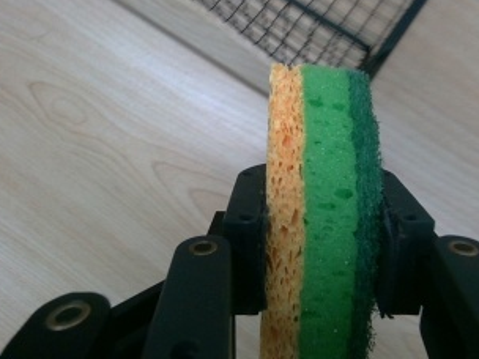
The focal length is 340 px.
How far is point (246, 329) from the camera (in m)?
0.193
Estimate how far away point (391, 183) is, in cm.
9.1
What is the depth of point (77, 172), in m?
0.209
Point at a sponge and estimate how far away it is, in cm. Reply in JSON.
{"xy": [323, 156], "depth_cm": 7.9}
